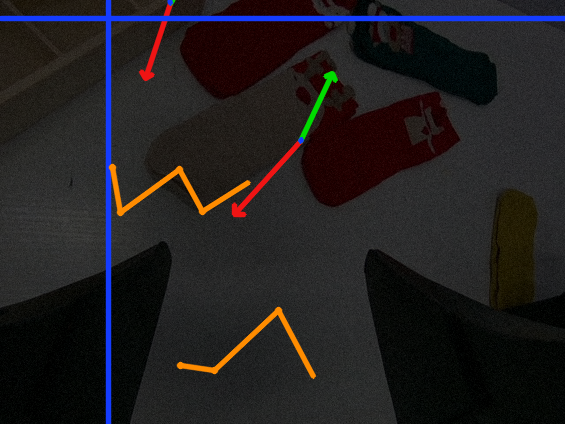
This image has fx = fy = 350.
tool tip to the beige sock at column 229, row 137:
8.4 in.
